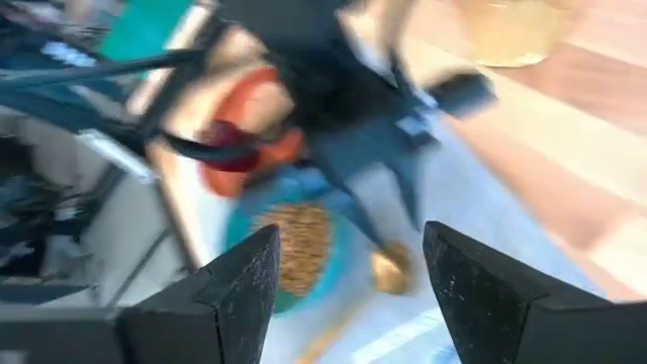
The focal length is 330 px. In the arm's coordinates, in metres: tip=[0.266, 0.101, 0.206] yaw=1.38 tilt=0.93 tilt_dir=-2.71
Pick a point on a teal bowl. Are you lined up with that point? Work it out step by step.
Teal bowl: at (331, 271)
Where the gripper would land if lowered straight down: (497, 276)
Offset right in the picture ~ -0.143 m
Offset up in the picture ~ 0.010 m
Picture right, in the arm's axes = (cos(yaw), sin(yaw)) = (cos(1.38), sin(1.38)) = (0.190, 0.982)
Picture up, in the arm's axes = (-sin(yaw), cos(yaw)) = (-0.982, 0.190)
Move = offset right * picture right + offset up * picture up = -0.143 * (0.190, 0.982) + 0.010 * (-0.982, 0.190) = (-0.037, -0.139) m
Goal = tip + move = (0.266, 0.101) + (-0.037, -0.139) = (0.229, -0.038) m
Distance to move = sqrt((-0.037)**2 + (-0.139)**2) = 0.144 m
Lined up (within 0.02 m)? 0.144 >= 0.02, so no
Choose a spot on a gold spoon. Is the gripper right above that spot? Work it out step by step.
Gold spoon: at (389, 259)
Where the gripper would land if lowered straight down: (497, 276)
Offset right in the picture ~ -0.084 m
Offset up in the picture ~ 0.018 m
Picture right, in the arm's axes = (cos(yaw), sin(yaw)) = (cos(1.38), sin(1.38)) = (0.190, 0.982)
Picture up, in the arm's axes = (-sin(yaw), cos(yaw)) = (-0.982, 0.190)
Move = offset right * picture right + offset up * picture up = -0.084 * (0.190, 0.982) + 0.018 * (-0.982, 0.190) = (-0.034, -0.079) m
Goal = tip + move = (0.266, 0.101) + (-0.034, -0.079) = (0.232, 0.022) m
Distance to move = sqrt((-0.034)**2 + (-0.079)**2) = 0.086 m
Lined up (within 0.02 m)? 0.086 >= 0.02, so no
